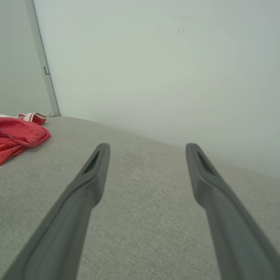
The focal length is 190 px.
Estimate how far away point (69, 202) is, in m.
0.071
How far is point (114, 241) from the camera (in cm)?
23.3
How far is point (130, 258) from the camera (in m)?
0.215
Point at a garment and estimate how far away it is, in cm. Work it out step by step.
Location: (0, 134)
Endpoints: (3, 163), (5, 116)
Span in the image = √((5 - 3)² + (163 - 116)²) = 47 px
True span ≈ 10.1 cm
Depth = focal length · true span / span in the image = 190 · 10.1 / 47 = 40.8 cm
